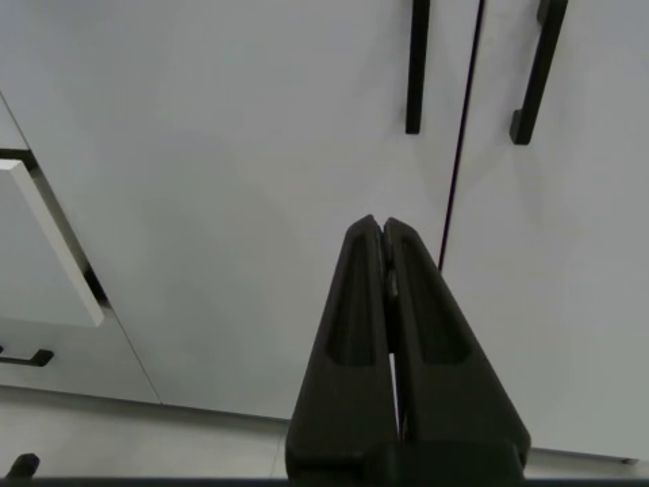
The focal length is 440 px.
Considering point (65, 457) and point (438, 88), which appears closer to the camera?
point (438, 88)

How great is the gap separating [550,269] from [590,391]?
20.0 centimetres

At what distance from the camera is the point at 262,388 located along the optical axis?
1.945ft

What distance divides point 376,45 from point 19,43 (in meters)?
0.27

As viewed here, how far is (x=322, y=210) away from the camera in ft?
1.28

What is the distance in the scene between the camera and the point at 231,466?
686 mm

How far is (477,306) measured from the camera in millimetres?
425

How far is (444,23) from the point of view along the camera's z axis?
280 mm

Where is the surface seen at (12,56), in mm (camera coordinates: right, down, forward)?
(-241, -145, 353)

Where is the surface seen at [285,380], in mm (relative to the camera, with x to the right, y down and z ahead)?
(-48, 178, 572)

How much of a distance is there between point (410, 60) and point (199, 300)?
345 mm

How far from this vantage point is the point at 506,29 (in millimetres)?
269

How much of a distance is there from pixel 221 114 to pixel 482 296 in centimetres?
28.6

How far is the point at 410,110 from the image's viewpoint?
303mm

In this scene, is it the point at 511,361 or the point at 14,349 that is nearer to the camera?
the point at 511,361

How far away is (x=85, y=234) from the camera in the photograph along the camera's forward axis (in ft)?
1.53

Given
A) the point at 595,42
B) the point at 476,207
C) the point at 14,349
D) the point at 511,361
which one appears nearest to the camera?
the point at 595,42

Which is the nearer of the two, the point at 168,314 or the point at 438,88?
the point at 438,88

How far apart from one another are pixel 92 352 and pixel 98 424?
22.2 cm

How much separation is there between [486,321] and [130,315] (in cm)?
41.1

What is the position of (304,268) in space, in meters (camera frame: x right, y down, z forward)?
(-0.018, 0.025, 0.439)

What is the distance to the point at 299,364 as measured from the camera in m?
0.54

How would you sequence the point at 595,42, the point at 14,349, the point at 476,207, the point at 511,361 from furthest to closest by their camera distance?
the point at 14,349 → the point at 511,361 → the point at 476,207 → the point at 595,42
